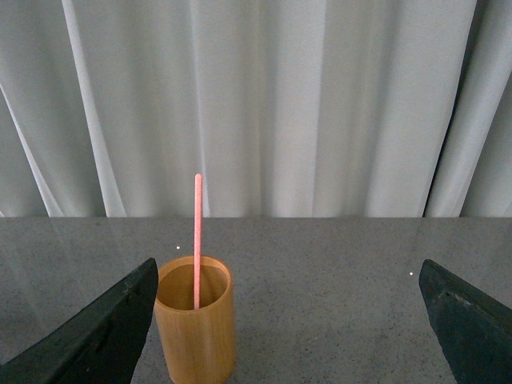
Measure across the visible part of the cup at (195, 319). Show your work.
Physical span ≈ 7.7 cm
Opposite edges: (156, 321), (234, 318)
Span in the image = √((234 − 156)² + (321 − 318)²) = 78 px
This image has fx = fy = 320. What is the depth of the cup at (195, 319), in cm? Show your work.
Distance = focal length × physical span / span in the image = 320 × 7.7 / 78 = 31.6 cm
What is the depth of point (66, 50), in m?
0.527
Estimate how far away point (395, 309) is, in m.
0.449
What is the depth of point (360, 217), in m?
0.653
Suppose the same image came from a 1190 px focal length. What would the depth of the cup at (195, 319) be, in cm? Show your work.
Distance = focal length × physical span / span in the image = 1190 × 7.7 / 78 = 117.5 cm
